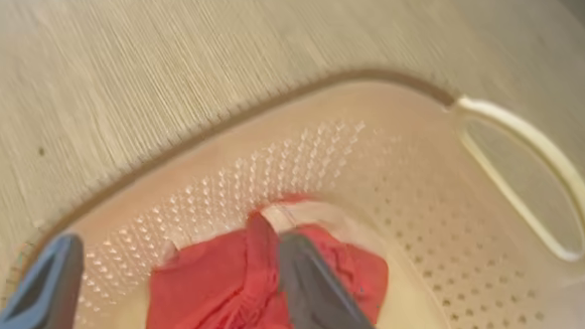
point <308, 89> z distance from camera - 31 cm
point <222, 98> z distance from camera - 47 cm
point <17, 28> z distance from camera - 47 cm
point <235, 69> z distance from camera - 48 cm
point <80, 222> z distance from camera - 25 cm
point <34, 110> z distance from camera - 44 cm
